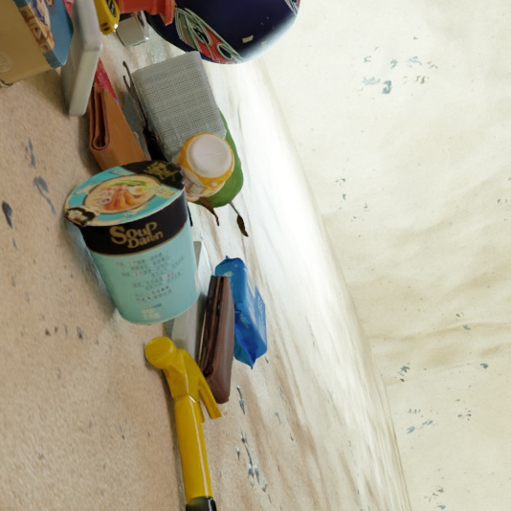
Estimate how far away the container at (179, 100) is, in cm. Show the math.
Opposite edges: (140, 68), (173, 160)
Real size ≈ 11.9 cm
Size in pixels = √((173 − 140)² + (160 − 68)²) = 98 px
Focal length ≈ 880 px
Depth = focal length × real size ÷ size in pixels = 880 × 11.9 ÷ 98 = 106.9 cm
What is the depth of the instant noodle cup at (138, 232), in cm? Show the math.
Opposite edges: (116, 166), (149, 325)
Real size ≈ 14.5 cm
Size in pixels = √((149 − 116)² + (325 − 166)²) = 162 px
Depth = focal length × real size ÷ size in pixels = 880 × 14.5 ÷ 162 = 78.8 cm
